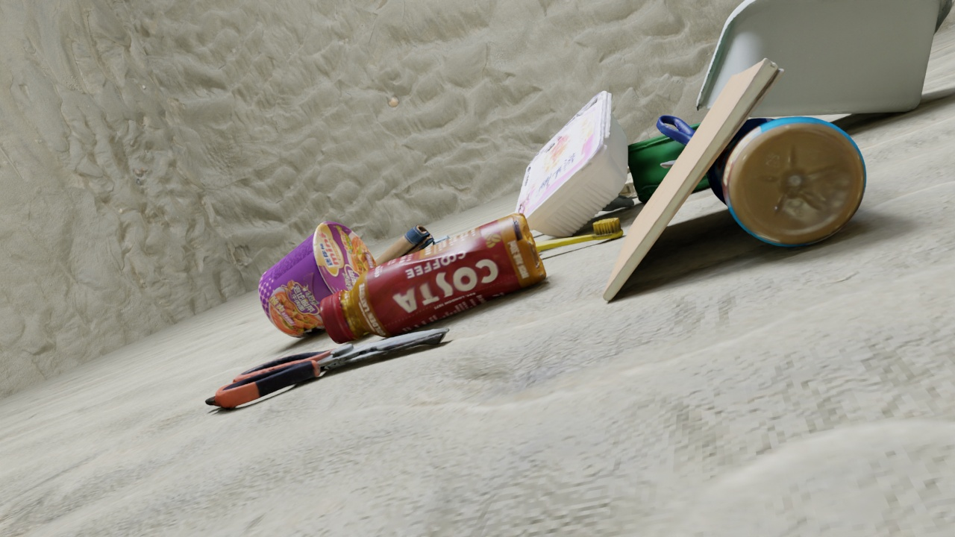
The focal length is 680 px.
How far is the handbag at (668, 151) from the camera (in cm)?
75.4
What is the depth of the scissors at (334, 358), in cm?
49.2
